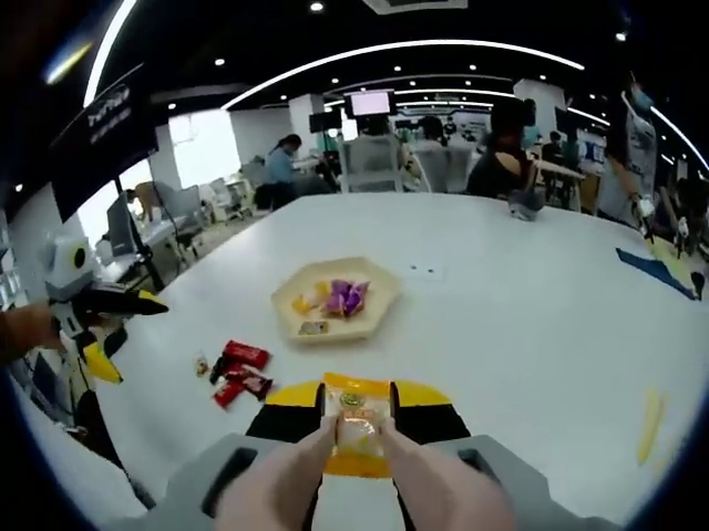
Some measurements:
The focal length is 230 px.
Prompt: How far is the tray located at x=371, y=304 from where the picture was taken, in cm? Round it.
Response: Somewhere near 37 cm.

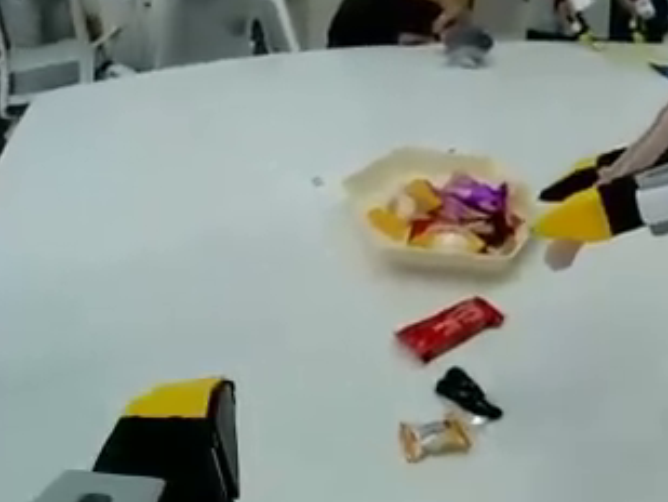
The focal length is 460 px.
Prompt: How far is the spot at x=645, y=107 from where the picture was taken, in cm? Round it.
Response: Somewhere near 77 cm.

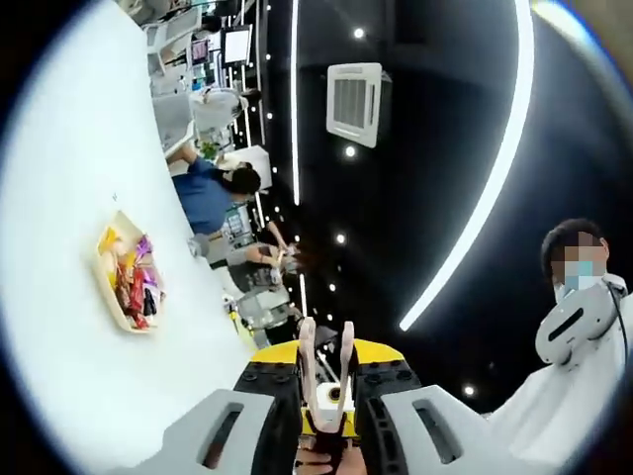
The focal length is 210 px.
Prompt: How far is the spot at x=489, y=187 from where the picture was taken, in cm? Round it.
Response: Somewhere near 117 cm.

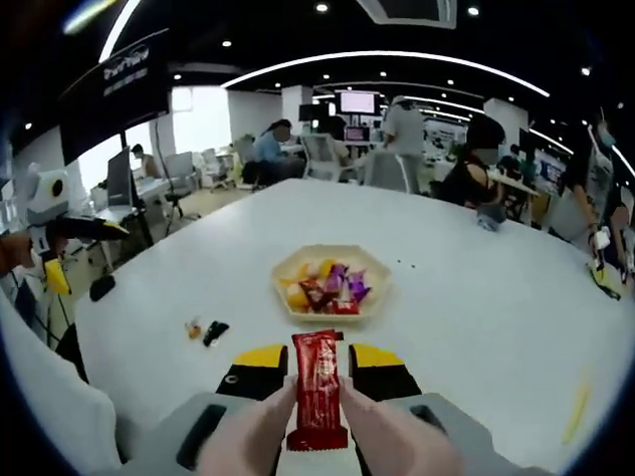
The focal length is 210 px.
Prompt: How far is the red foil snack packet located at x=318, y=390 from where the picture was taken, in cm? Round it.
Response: Somewhere near 9 cm.

